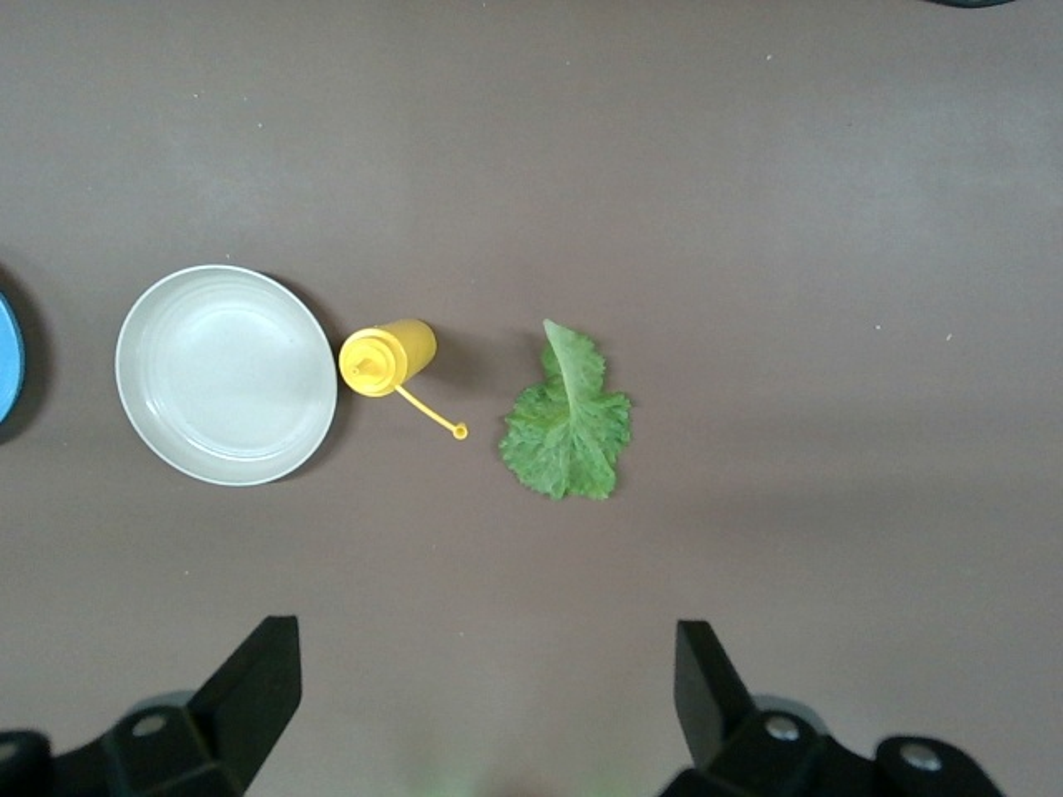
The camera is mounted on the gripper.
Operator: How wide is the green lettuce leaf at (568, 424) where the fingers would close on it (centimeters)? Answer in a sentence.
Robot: The real-world width of the green lettuce leaf at (568, 424) is close to 10.8 centimeters.
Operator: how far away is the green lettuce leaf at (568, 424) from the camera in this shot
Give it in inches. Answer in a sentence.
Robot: Looking through the camera, the green lettuce leaf at (568, 424) is about 22.5 inches away.
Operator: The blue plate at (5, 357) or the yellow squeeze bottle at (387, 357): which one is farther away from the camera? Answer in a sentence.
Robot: Of the blue plate at (5, 357) and the yellow squeeze bottle at (387, 357), the more remote from the camera is the blue plate.
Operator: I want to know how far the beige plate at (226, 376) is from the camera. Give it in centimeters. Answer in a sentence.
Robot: In this image, the depth of the beige plate at (226, 376) is roughly 58.4 centimeters.
